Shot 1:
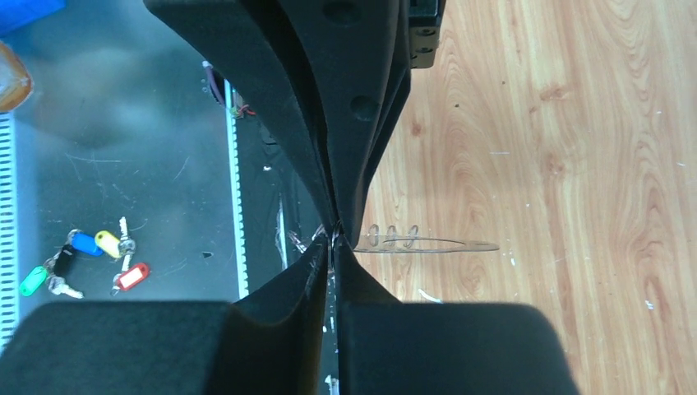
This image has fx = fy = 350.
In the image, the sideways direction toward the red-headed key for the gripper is left.
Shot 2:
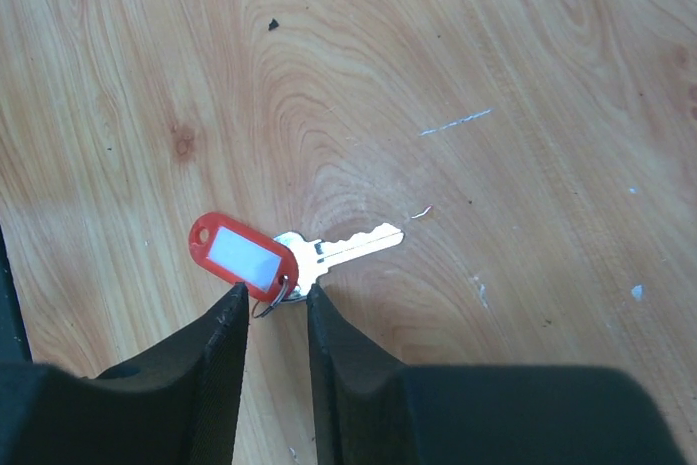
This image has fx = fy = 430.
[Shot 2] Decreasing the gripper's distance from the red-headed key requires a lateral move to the left.
